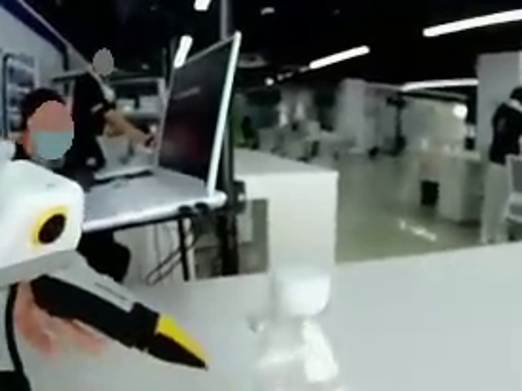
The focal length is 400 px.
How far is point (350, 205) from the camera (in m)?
4.78
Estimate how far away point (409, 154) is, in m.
4.69
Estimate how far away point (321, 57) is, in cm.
471.5
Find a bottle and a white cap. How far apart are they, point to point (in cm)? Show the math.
Bottle: pixel (297, 382), depth ≈ 21.9 cm
White cap: pixel (297, 287), depth ≈ 21.1 cm
Difference in the image plane ≈ 5.4 cm
Depth difference = 21.9 - 21.1 = 0.8 cm
Distance = √(difference in the image plane² + depth difference²) = √(5.4² + 0.8²) = 5.5 cm
